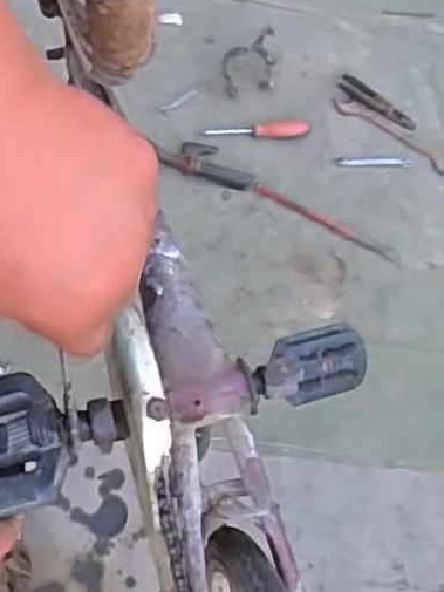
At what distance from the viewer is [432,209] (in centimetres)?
131.8

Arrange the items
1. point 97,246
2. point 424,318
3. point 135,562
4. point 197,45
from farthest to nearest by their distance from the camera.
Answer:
point 197,45 > point 424,318 > point 135,562 > point 97,246

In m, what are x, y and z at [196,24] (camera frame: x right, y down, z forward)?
(-0.048, -0.504, 1.409)

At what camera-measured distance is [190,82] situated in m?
1.376

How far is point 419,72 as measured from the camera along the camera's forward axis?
4.590ft

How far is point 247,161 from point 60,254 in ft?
3.561

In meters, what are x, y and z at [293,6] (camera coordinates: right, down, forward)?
(0.135, -0.548, 1.444)

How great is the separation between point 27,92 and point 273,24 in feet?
4.127

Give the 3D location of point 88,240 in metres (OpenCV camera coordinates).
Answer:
(-0.048, -0.020, 0.273)

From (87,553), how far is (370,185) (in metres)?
0.759

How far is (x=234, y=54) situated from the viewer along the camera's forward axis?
1372mm

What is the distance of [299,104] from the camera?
136.1 centimetres

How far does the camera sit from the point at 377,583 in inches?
43.44

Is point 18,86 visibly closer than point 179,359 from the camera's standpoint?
Yes

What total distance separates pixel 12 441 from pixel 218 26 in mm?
1182

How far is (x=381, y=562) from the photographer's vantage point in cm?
111.3

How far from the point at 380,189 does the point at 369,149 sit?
7.8 centimetres

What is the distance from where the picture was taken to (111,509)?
3.681 ft

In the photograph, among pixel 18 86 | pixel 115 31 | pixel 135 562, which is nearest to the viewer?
pixel 18 86

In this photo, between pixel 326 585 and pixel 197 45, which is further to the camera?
pixel 197 45

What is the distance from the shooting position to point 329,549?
111.4 centimetres

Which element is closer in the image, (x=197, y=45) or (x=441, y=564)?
(x=441, y=564)

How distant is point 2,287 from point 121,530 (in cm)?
91.1
